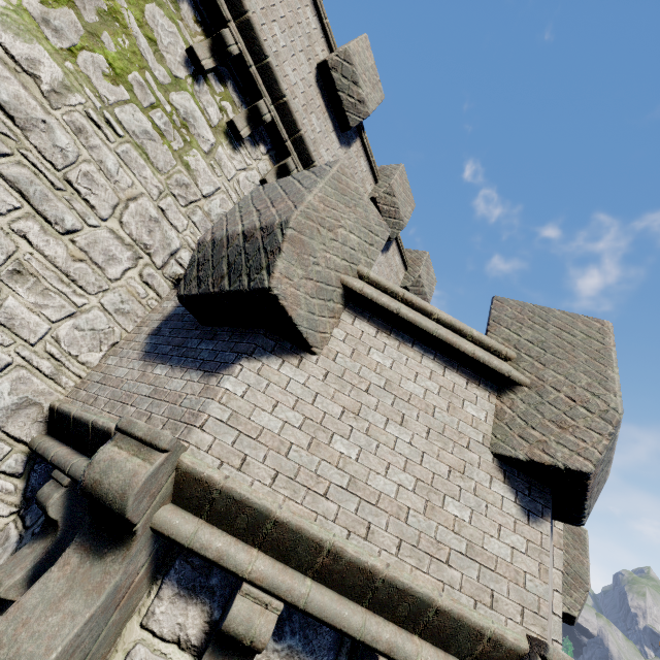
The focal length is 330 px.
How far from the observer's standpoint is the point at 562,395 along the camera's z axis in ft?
10.6

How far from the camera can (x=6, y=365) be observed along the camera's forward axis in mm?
3316

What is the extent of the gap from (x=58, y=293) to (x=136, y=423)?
234 cm

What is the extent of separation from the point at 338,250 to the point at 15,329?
134 inches

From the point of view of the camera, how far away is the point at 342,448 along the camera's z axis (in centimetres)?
277

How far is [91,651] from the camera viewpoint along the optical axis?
2037 millimetres

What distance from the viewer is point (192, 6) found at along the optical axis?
4.94 m

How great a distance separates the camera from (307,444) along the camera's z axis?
270 centimetres

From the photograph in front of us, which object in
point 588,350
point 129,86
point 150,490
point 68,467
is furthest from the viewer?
point 129,86

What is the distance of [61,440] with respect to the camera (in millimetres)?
3340

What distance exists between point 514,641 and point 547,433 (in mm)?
1614

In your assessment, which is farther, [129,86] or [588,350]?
[129,86]

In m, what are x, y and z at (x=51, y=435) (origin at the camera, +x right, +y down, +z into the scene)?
(-2.97, 1.13, 3.52)

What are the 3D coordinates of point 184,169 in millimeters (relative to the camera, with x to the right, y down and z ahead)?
(-2147, -2359, 4855)

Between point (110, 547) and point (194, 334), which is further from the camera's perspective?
point (194, 334)

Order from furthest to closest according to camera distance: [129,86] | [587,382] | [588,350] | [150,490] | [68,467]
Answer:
[129,86] > [588,350] > [587,382] > [68,467] > [150,490]

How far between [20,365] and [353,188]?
395cm

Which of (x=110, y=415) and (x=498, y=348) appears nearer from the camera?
(x=110, y=415)

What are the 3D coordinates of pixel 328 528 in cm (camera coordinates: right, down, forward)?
(-1, 147, 245)

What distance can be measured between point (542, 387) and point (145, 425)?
3.63m

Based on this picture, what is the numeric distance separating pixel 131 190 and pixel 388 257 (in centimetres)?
695

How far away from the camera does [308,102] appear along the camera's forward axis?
21.7 ft

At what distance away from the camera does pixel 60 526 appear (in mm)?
2744
